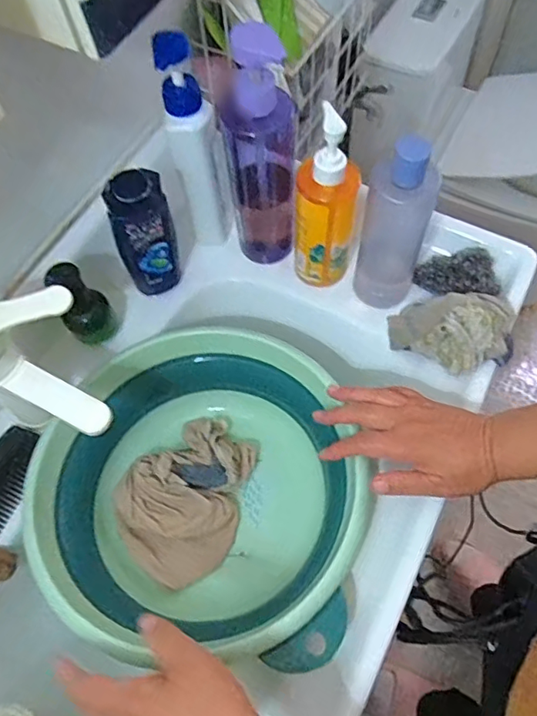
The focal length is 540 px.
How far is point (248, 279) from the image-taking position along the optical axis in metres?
0.65

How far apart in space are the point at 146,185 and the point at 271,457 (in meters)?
0.31

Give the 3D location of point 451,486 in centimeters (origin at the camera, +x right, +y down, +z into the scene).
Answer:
(15.4, 10.9, 45.6)

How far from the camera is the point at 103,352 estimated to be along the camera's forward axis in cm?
60.4

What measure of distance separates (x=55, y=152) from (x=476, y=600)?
1136 millimetres

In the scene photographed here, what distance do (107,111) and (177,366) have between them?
0.28 m

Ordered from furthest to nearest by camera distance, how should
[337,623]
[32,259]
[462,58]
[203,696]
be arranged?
[462,58], [32,259], [337,623], [203,696]

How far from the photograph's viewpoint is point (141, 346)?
1.902ft

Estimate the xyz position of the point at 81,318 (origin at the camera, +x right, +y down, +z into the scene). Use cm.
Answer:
(-19.8, -4.2, 57.7)

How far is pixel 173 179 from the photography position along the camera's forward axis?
569mm

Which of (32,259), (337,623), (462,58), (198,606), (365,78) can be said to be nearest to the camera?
(337,623)

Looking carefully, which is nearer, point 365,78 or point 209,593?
point 209,593

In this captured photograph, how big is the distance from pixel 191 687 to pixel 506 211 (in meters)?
1.12

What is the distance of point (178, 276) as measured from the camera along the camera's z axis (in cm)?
63.7

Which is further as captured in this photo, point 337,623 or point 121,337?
point 121,337

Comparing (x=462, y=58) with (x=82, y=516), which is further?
(x=462, y=58)

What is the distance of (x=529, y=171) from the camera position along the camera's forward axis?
143.4 cm

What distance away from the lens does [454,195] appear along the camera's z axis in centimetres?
117.1

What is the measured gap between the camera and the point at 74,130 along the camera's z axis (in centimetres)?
54.5

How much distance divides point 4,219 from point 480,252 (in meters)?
0.50

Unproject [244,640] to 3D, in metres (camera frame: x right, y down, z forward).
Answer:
(-0.019, 0.224, 0.433)

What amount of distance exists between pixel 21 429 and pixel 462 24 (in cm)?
131.1

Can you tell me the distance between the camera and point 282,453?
0.60m
